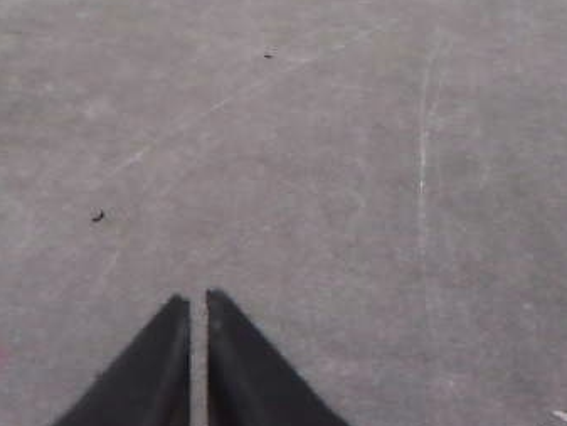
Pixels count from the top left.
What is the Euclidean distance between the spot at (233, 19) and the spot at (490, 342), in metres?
Roughly 0.273m in a straight line.

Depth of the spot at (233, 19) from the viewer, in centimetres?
Approximately 48.1cm.

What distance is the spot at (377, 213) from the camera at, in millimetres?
347mm.

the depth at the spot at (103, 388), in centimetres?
It's 9.2cm away.

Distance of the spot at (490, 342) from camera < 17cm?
No.

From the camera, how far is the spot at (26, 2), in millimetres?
The camera is 449mm from the spot at (26, 2).

